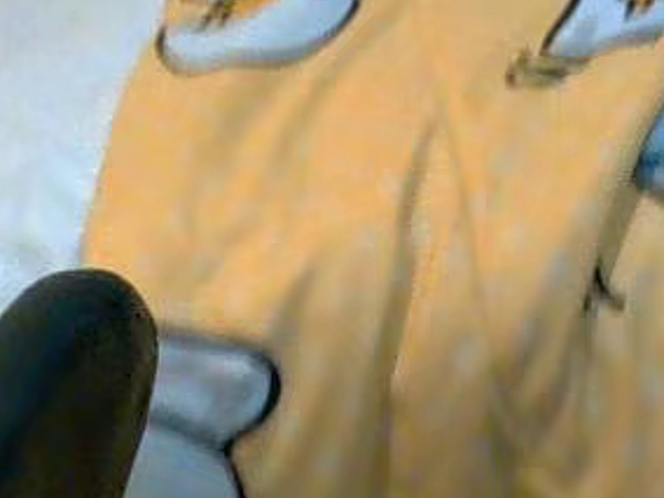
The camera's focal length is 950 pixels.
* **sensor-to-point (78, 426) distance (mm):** 82
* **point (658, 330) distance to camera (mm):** 377
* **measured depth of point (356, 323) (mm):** 398
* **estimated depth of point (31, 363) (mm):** 80
